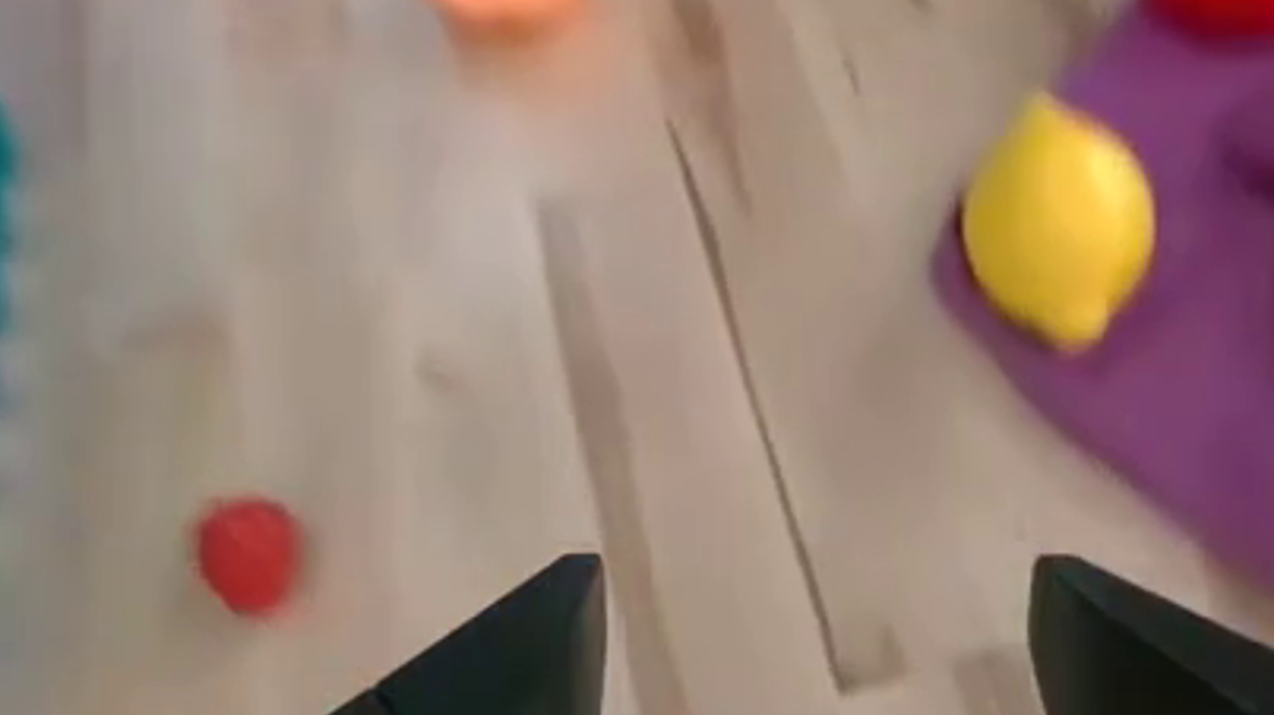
**Question:** 0.01 metres of clearance, enough for the red toy raspberry @ [251, 536]?
(1) Yes
(2) No
**Answer:** 2

**Question:** Is the width of the yellow lemon @ [1057, 204] above 0.1 metres?
(1) No
(2) Yes
**Answer:** 1

